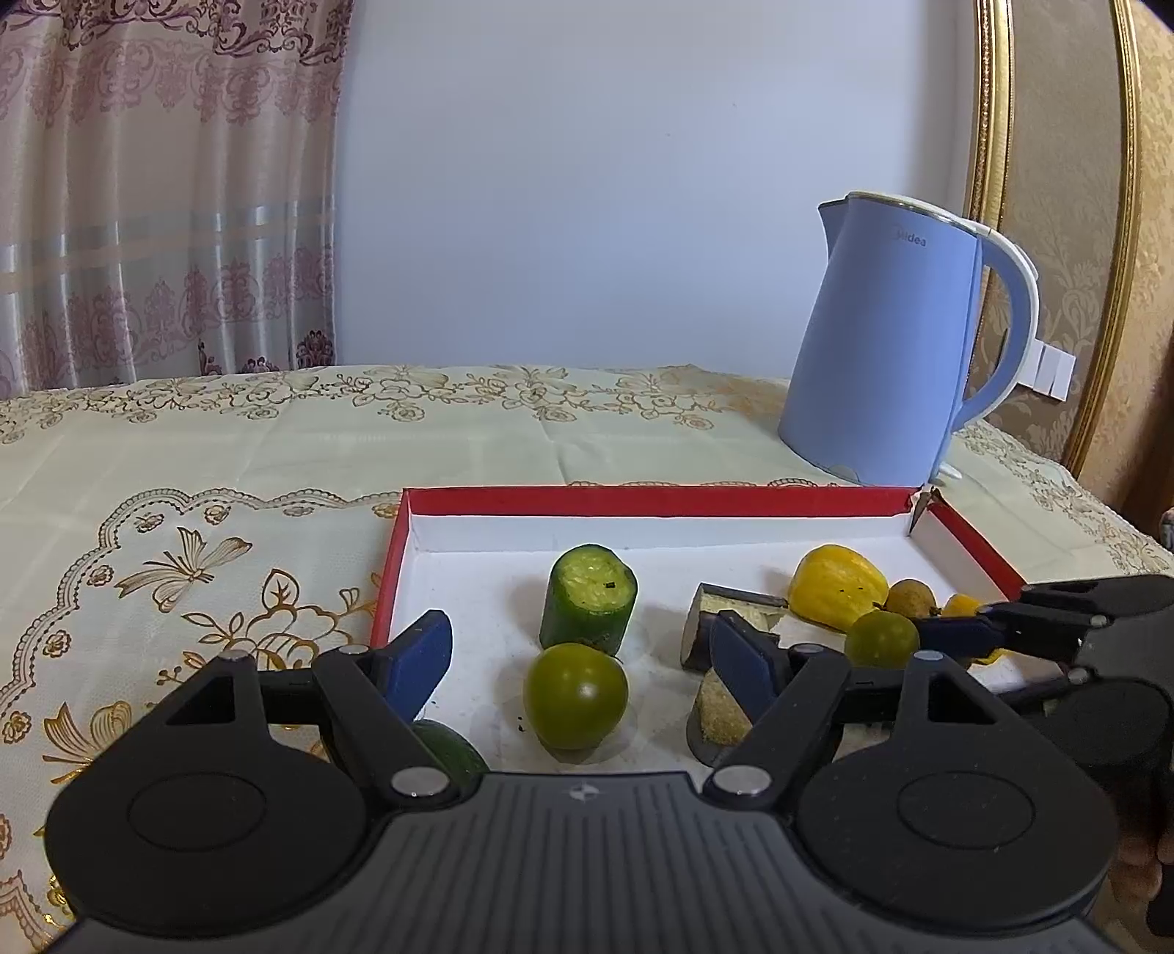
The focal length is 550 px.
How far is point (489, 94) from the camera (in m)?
0.860
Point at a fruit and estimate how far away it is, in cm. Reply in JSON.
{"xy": [577, 690], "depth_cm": 16.3}
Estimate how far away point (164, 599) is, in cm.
20.2
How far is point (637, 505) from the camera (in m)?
0.277
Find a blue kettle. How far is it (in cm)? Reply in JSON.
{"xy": [874, 409], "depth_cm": 38.4}
